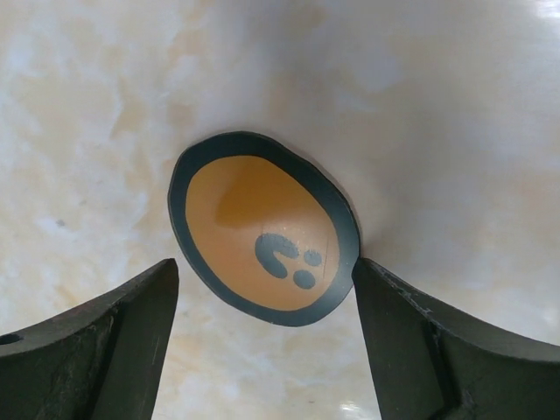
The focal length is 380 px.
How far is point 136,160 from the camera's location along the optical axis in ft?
0.539

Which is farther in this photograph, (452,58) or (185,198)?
(185,198)

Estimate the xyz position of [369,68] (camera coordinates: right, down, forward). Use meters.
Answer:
(0.028, -0.044, 0.117)

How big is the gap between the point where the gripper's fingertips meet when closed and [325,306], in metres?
0.035

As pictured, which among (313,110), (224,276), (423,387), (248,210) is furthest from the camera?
(224,276)

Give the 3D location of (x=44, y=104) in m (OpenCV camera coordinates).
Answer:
(-0.106, -0.047, 0.168)

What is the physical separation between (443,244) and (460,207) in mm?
15

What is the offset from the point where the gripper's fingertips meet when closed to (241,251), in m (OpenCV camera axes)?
(-0.012, -0.004, 0.014)

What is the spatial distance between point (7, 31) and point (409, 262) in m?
0.189

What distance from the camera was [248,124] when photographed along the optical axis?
0.455ft

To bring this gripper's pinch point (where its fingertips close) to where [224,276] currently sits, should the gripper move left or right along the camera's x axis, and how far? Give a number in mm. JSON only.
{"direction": "left", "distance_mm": 20}

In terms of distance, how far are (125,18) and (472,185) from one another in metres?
0.134

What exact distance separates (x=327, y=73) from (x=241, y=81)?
0.031 meters

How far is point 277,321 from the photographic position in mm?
177

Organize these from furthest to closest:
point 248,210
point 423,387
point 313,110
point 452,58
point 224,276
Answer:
1. point 224,276
2. point 248,210
3. point 313,110
4. point 452,58
5. point 423,387

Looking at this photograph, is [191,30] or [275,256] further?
[275,256]

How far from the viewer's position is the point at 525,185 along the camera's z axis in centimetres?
11.7

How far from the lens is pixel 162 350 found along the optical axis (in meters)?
0.125

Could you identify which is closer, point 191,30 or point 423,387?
point 423,387

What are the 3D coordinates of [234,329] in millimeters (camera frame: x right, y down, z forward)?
(-23, 61, 192)

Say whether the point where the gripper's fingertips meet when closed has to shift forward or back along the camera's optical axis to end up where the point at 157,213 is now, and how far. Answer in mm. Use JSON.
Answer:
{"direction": "forward", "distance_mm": 25}

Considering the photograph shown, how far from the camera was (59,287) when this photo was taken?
9.03 inches

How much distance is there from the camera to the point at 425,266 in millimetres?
140

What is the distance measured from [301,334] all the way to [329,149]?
0.092 metres

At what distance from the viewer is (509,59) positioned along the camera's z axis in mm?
104

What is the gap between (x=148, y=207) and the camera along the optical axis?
17.4cm

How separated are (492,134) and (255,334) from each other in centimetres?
13.7
